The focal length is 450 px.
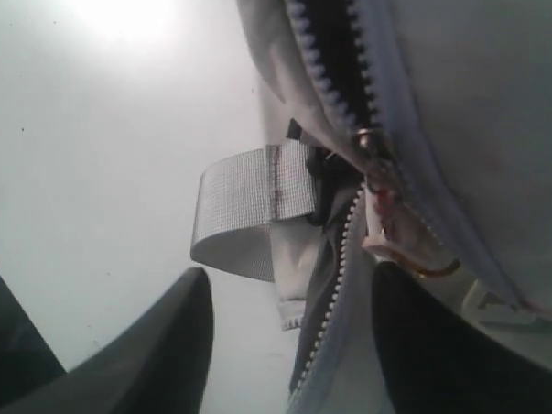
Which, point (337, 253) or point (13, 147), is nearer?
point (337, 253)

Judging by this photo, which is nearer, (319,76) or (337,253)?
(319,76)

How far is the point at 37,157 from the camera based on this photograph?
391mm

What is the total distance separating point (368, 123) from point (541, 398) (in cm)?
6.0

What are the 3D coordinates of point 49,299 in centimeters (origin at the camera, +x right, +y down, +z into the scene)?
(-17.4, 7.1, 35.6)

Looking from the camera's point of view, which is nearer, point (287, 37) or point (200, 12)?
point (287, 37)

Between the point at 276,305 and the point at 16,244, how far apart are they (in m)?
0.264

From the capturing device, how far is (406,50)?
90mm

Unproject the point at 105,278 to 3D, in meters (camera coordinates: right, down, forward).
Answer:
(-0.120, 0.051, 0.324)

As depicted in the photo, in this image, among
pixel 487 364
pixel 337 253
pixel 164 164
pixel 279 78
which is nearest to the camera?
pixel 487 364

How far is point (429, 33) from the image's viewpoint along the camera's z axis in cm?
8.8

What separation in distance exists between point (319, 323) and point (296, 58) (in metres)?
0.093

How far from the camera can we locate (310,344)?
0.154m

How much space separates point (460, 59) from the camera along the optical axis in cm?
8.8

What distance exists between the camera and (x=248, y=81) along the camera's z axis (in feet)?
0.909

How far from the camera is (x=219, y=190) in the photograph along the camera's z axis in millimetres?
215

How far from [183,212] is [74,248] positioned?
11.2 cm

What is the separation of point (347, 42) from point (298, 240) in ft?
0.344

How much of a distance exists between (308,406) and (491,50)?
12.0cm

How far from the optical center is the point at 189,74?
305mm

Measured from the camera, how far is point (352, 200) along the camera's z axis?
0.169 m

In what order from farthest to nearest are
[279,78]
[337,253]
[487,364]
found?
[337,253] → [279,78] → [487,364]

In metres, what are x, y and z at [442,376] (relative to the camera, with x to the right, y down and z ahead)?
(0.026, 0.027, 0.073)
